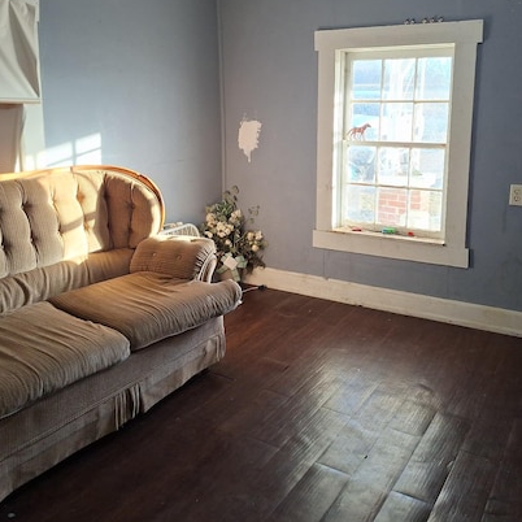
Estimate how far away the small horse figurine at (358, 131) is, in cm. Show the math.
Edge pixels: (346, 135), (371, 127)
Physical size ≈ 18.4 cm
Size in pixels = sqrt((371 - 346)^2 + (135 - 127)^2) = 26 px
Focal length ≈ 540 px
Distance = focal length * physical size / size in pixels = 540 * 18.4 / 26 = 382.2 cm
